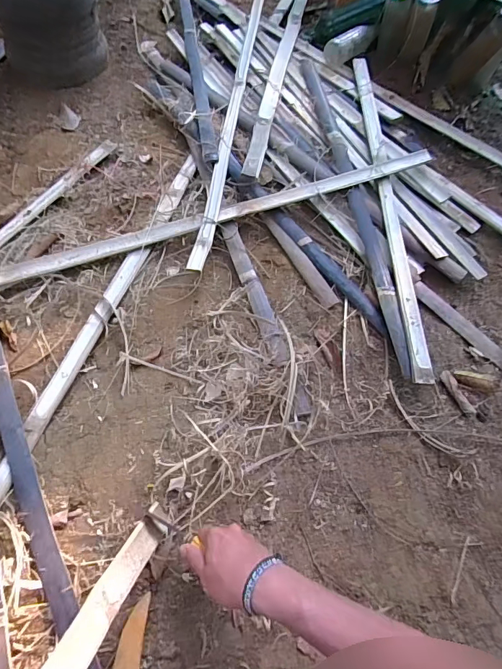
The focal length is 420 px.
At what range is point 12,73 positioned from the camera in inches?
40.25

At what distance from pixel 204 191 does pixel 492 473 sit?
2.392 ft

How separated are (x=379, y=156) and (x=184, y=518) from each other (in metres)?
0.818

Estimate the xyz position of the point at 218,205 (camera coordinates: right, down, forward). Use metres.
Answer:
(-0.064, -0.257, 0.838)

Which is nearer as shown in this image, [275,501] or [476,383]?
[275,501]

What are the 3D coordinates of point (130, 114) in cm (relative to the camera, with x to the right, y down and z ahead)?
(-29.4, -53.4, 102.1)

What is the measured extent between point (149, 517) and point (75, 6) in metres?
1.069

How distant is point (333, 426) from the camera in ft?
2.166

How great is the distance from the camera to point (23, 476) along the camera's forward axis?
1.885 ft

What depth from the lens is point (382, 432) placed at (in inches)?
25.99

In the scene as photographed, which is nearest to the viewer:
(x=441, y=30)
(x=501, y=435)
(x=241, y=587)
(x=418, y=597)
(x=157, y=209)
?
(x=241, y=587)

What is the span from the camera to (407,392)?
69.7cm

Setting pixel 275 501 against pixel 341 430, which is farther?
pixel 341 430

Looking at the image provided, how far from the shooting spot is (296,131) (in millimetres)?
983

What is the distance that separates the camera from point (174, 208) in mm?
862

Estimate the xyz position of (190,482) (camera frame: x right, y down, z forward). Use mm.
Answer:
(-87, 213, 603)

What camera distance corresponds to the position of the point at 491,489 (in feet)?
2.074

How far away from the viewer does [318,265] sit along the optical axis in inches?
31.65

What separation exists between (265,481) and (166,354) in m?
0.258

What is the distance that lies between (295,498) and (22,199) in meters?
0.789

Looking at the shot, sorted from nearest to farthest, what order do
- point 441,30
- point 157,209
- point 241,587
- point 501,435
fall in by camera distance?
point 241,587 < point 501,435 < point 157,209 < point 441,30

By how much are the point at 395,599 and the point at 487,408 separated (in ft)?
1.106
